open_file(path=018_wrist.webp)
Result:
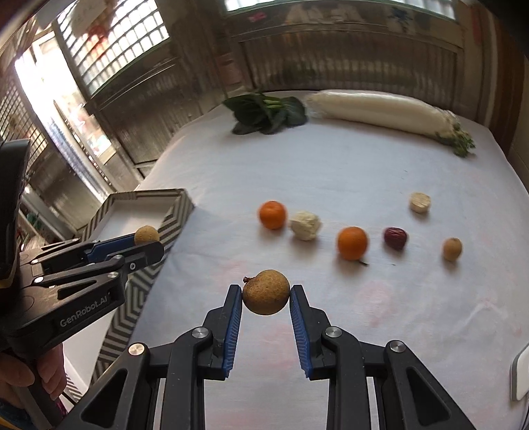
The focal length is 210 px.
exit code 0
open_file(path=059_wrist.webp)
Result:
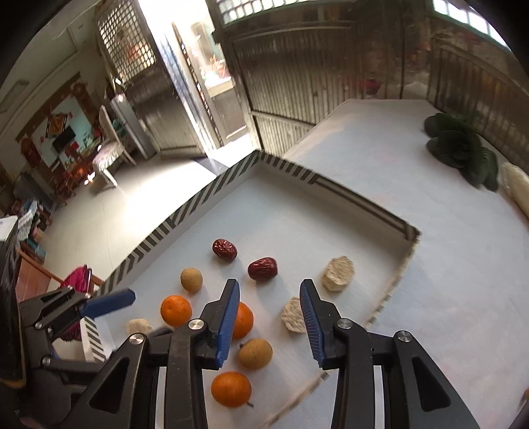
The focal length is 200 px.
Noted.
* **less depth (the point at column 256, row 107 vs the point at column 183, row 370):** the point at column 183, row 370
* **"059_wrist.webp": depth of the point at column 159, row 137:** 1.845 m
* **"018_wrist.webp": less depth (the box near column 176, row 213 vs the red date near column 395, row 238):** the red date
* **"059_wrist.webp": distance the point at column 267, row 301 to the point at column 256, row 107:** 1.014 m
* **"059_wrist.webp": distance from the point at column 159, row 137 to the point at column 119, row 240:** 1.206 m
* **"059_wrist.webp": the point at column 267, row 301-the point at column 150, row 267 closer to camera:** the point at column 267, row 301
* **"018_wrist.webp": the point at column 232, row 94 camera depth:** 0.608 m
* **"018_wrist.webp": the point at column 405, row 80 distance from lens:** 0.397 m
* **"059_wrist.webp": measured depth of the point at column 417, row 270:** 0.161 m
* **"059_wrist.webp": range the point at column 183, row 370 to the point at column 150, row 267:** 0.216 m
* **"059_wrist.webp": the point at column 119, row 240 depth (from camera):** 1.467 m
